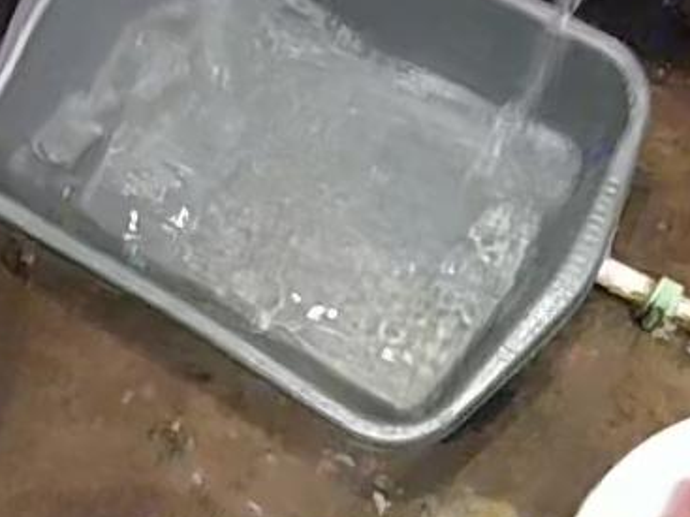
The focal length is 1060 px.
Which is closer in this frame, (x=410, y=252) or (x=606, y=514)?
(x=606, y=514)

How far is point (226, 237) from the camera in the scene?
76.2 centimetres

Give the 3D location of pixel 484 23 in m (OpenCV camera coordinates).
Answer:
(0.102, -0.171, 0.790)

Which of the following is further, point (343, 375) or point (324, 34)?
point (324, 34)

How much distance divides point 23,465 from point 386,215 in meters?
0.311

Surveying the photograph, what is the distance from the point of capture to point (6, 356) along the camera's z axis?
77.4 cm

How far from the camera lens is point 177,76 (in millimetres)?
811

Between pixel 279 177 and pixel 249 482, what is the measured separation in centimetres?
22.1

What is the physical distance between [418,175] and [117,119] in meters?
0.229

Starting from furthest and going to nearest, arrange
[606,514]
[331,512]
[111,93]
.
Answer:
1. [111,93]
2. [331,512]
3. [606,514]

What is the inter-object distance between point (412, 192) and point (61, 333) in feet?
0.912

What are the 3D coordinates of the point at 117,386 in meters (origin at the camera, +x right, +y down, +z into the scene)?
(-0.164, 0.092, 0.756)

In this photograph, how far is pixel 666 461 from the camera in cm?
46.5

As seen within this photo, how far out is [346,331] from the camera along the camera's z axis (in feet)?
2.436

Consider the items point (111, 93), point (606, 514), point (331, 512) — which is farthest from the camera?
point (111, 93)

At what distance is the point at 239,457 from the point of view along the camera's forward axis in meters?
0.725

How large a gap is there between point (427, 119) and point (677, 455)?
1.218 ft

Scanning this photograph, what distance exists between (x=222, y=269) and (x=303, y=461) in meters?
0.147

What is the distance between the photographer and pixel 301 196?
0.772m

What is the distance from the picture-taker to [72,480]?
0.727 meters

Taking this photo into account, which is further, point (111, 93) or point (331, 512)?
point (111, 93)

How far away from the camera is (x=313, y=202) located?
77.1 cm

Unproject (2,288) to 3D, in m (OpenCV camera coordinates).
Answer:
(-0.259, 0.023, 0.800)
